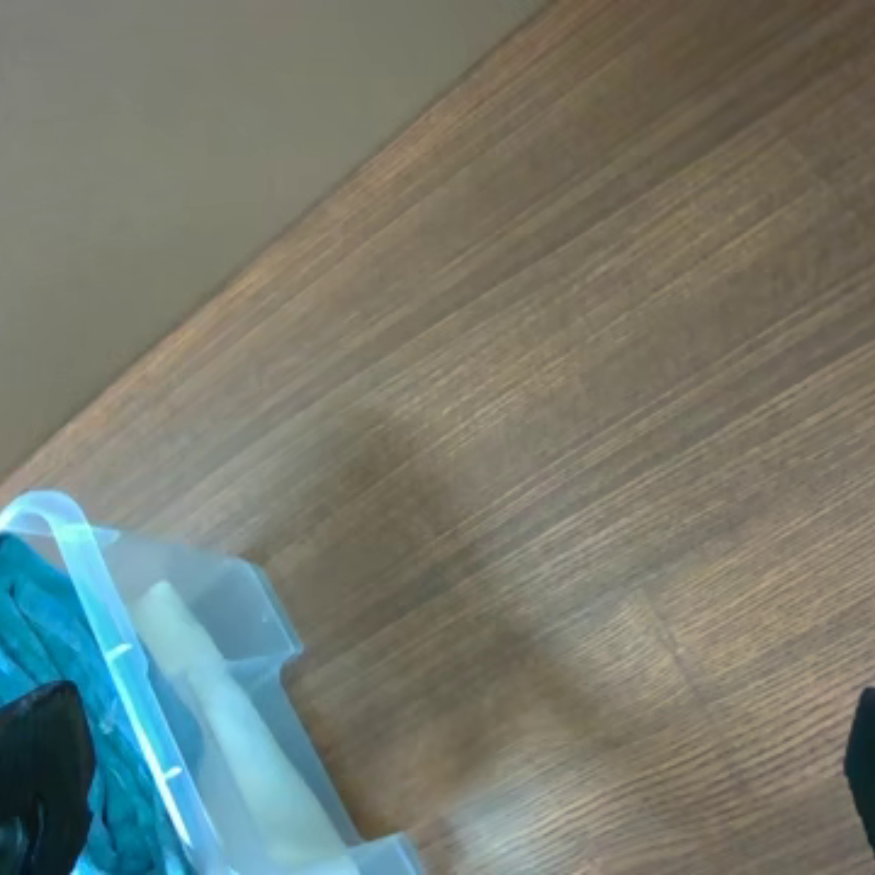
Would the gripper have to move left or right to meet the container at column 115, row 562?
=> left
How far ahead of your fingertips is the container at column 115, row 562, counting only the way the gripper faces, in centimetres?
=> approximately 19.1 centimetres
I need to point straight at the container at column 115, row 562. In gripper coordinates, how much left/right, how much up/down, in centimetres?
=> left 15.0 centimetres; down 10.5 centimetres
